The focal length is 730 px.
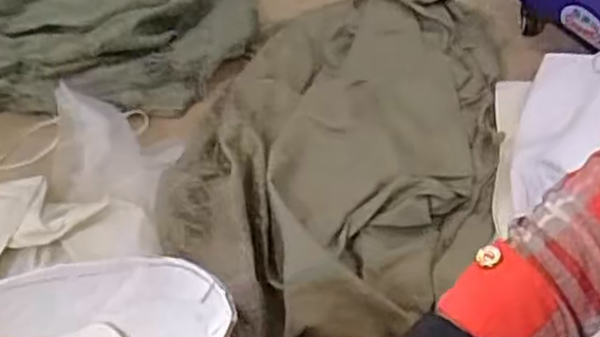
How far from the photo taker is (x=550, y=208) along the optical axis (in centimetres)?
37.7

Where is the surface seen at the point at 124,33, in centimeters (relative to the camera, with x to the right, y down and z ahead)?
(-26.2, -20.2, 111.3)

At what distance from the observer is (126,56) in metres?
1.131

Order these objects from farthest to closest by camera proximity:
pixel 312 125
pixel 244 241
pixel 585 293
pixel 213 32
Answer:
pixel 213 32
pixel 312 125
pixel 244 241
pixel 585 293

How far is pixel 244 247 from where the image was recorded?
2.804 ft

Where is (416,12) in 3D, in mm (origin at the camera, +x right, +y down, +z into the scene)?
(195, -260, 1212)

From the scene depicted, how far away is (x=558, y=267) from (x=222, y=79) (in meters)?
0.849

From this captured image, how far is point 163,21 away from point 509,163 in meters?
0.565

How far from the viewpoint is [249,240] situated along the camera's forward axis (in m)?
0.862

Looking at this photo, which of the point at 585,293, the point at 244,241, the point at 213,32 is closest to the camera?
the point at 585,293

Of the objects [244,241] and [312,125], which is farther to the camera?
[312,125]

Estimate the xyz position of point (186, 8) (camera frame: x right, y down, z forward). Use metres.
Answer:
(-0.177, -0.251, 1.163)

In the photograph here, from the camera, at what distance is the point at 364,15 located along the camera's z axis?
120.4 centimetres

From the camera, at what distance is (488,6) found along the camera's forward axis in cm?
139.5

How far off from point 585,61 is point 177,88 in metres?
0.618

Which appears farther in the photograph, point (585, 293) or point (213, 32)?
point (213, 32)

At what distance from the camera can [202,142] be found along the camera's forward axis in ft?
3.361

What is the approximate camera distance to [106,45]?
3.663ft

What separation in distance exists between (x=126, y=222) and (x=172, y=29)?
0.377 m

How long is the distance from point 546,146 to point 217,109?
493 millimetres

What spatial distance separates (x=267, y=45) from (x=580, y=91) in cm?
48.6

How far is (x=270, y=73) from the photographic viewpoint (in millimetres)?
1178

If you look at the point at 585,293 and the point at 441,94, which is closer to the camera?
the point at 585,293
